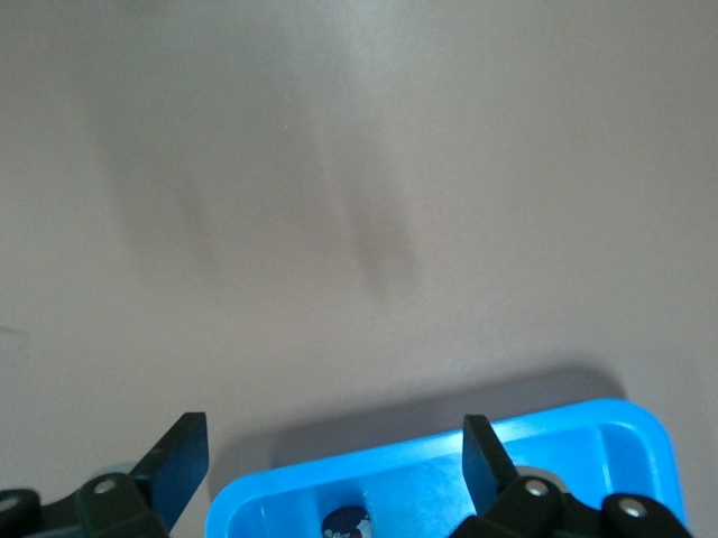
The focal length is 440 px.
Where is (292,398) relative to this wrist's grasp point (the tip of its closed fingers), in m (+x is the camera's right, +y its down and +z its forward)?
(-0.032, 0.014, 0.100)

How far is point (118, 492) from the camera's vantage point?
0.335 feet

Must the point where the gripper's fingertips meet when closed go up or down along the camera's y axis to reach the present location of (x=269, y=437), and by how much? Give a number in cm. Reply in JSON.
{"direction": "down", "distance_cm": 3.9}

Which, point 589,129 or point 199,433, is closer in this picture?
point 199,433

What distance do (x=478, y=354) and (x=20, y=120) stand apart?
0.992 ft

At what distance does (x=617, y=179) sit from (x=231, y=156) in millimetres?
225

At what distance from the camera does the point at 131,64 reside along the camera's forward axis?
24.8cm

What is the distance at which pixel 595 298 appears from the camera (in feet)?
0.84

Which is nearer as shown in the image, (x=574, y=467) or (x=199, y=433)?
(x=199, y=433)

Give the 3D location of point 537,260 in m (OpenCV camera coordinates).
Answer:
(0.103, -0.008, 0.256)

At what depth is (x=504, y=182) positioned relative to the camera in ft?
0.83

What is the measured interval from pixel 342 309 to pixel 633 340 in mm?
175

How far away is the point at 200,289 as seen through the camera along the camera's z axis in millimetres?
259

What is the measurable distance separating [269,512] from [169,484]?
0.17 metres

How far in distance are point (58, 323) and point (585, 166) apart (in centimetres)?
32.7

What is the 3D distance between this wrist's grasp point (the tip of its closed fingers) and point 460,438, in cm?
9.6

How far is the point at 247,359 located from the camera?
0.26 m

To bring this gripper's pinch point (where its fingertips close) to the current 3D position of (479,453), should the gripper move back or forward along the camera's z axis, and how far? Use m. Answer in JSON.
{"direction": "back", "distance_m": 0.037}

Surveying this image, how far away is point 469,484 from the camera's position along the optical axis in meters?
0.14

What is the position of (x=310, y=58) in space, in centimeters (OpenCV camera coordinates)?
(-3.0, -12.3, 24.7)

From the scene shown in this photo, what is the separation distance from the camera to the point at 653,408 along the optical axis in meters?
0.26

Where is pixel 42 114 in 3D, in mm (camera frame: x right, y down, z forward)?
(-187, -93, 251)

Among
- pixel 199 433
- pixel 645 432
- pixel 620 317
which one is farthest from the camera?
pixel 620 317

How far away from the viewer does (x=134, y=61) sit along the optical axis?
24.8cm

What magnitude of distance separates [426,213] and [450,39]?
9.9 centimetres

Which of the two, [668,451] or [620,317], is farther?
[620,317]

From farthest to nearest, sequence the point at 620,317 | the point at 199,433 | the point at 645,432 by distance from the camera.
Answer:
the point at 620,317 → the point at 645,432 → the point at 199,433
